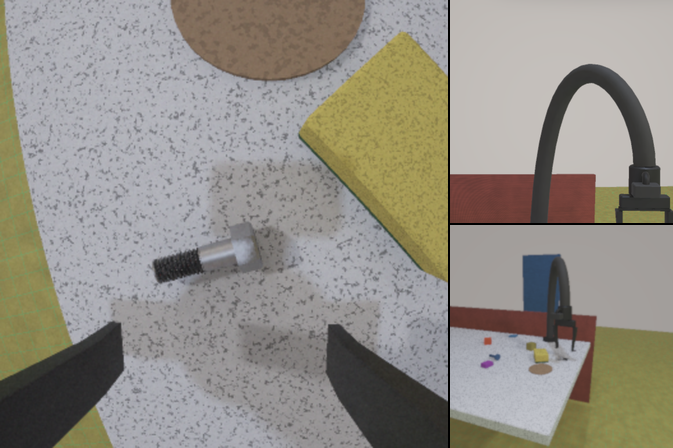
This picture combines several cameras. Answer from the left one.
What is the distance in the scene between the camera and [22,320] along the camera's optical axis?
0.857 m

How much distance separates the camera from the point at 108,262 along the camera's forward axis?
0.644ft

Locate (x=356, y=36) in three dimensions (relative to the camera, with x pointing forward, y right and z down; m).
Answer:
(0.179, 0.063, -0.091)

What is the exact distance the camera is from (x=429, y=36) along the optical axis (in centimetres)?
17.6

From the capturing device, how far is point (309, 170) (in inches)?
7.31

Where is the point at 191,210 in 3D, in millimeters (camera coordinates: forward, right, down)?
(191, -15, -6)

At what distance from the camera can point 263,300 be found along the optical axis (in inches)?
7.53

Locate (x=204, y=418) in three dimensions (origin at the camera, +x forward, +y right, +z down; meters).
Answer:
(0.198, -0.011, 0.099)

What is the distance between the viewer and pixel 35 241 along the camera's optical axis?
2.760ft

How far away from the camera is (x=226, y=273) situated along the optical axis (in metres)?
0.192

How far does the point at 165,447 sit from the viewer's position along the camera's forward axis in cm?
20.1

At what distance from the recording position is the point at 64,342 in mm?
852
